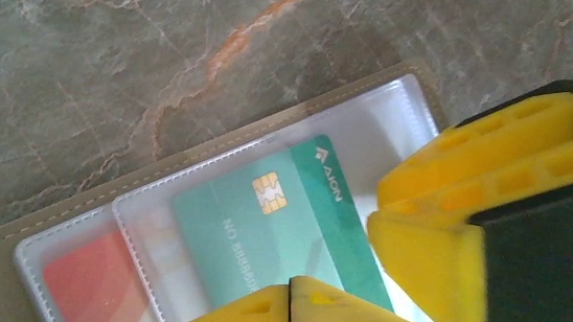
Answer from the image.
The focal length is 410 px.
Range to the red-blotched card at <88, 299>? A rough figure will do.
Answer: 0.10 m
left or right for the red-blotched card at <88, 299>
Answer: left
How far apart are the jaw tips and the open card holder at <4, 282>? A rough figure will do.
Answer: 0.07 m
